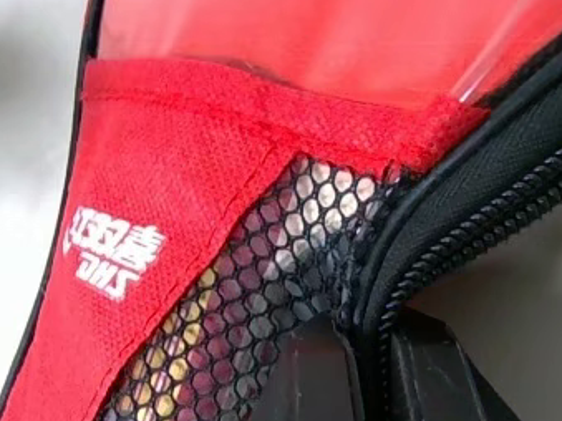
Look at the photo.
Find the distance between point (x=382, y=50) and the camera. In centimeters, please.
about 10.7 cm
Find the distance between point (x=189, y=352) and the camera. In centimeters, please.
about 10.5 cm
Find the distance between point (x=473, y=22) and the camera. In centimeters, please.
about 9.7 cm
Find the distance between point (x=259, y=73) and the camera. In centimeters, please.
about 12.0 cm
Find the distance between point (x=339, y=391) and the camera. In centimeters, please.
about 7.0 cm
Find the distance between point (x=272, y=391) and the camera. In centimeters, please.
about 7.4 cm
